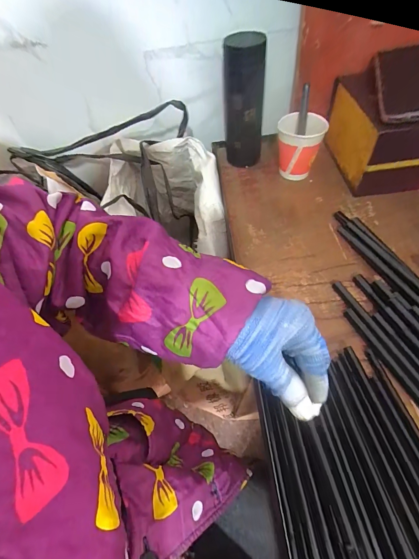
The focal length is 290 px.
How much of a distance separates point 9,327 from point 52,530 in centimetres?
10.7

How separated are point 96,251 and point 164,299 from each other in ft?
0.269

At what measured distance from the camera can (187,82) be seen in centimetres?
59.0

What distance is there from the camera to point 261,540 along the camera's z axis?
349 mm

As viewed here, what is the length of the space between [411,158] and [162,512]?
547 millimetres

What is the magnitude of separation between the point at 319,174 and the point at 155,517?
533mm

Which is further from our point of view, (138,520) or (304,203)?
(304,203)

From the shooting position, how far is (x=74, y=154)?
0.551m

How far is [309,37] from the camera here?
1.431 feet

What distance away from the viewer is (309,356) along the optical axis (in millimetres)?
214

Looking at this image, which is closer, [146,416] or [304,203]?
[146,416]

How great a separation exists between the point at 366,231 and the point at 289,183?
155mm

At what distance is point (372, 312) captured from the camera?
1.143 ft

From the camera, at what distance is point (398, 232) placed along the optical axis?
0.425 metres

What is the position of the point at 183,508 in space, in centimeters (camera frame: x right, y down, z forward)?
(-2.8, 24.0, 30.3)

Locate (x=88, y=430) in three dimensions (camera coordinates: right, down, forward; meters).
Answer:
(-0.083, 0.104, 0.198)

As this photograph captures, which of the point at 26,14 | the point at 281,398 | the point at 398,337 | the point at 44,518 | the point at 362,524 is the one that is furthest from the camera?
the point at 26,14

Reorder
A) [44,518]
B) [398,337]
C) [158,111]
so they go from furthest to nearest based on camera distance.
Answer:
[158,111] > [398,337] > [44,518]

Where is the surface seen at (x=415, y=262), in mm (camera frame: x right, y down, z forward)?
(280, -23, 391)

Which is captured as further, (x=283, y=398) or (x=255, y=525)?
(x=255, y=525)

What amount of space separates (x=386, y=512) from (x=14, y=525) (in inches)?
11.95

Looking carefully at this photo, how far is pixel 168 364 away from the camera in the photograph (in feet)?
1.926

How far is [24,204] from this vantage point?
0.780 feet
